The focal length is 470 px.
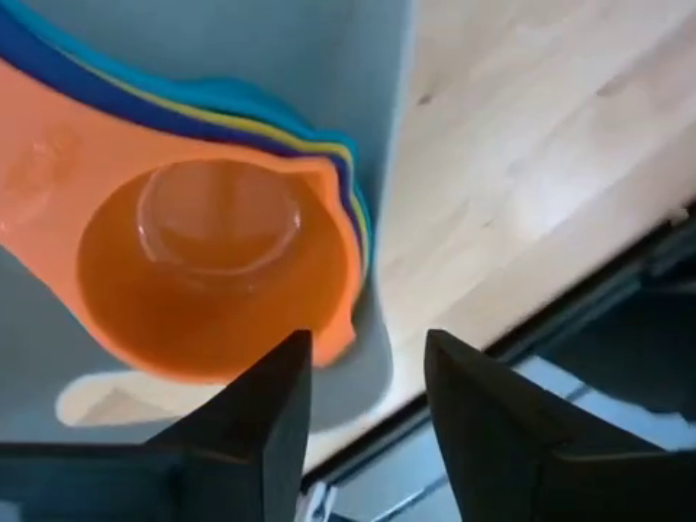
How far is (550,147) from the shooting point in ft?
0.723

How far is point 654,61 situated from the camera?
0.209 metres

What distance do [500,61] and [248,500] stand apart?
0.190 meters

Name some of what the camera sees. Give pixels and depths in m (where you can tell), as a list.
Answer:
- coral-orange plastic measuring cup (210, 268): 0.180 m
- pale grey-blue plastic basket (380, 173)

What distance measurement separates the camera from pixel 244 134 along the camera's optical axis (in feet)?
0.395

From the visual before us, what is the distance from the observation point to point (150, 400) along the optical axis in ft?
0.782

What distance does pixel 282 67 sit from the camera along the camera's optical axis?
0.166 m

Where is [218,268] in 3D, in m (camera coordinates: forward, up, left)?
(0.181, -0.003, 0.051)

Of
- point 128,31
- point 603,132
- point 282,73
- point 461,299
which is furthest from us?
point 461,299

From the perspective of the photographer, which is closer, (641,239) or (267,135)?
(267,135)

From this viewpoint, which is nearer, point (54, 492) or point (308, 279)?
point (54, 492)

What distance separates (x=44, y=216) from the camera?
0.373 ft

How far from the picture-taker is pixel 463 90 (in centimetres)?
19.3

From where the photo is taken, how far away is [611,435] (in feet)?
0.205

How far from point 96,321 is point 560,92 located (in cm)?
20.2

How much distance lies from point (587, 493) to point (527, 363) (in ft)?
0.786

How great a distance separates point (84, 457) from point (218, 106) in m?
0.104

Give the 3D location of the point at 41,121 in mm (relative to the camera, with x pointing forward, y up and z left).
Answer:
(103, 32, 70)
